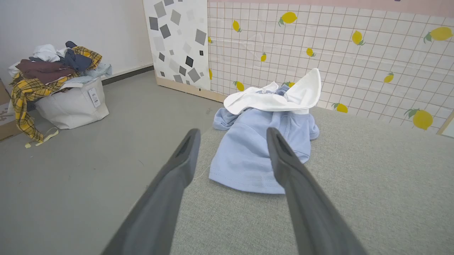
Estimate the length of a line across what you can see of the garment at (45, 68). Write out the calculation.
Actual span ≈ 10.5 cm
Opposite edges: (44, 83), (46, 61)
Span in pixels = sqrt((46 - 44)^2 + (83 - 61)^2) = 22 px
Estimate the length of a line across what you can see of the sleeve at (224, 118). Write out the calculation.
Actual span ≈ 4.8 cm
Opposite edges: (219, 129), (228, 111)
Span in pixels = sqrt((228 - 219)^2 + (129 - 111)^2) = 20 px
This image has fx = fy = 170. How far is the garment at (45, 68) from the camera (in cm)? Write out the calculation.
Distance from the camera = focal length * actual span / span in pixels = 170 * 10.5 / 22 = 81.1 cm
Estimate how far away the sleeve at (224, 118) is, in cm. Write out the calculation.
Distance from the camera = focal length * actual span / span in pixels = 170 * 4.8 / 20 = 40.8 cm
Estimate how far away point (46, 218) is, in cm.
57.9
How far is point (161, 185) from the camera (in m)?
0.07
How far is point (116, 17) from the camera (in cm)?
143.8
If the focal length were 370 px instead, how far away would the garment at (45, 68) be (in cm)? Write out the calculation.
Distance from the camera = focal length * actual span / span in pixels = 370 * 10.5 / 22 = 176.6 cm
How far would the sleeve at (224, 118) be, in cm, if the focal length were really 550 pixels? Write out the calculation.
Distance from the camera = focal length * actual span / span in pixels = 550 * 4.8 / 20 = 132.0 cm
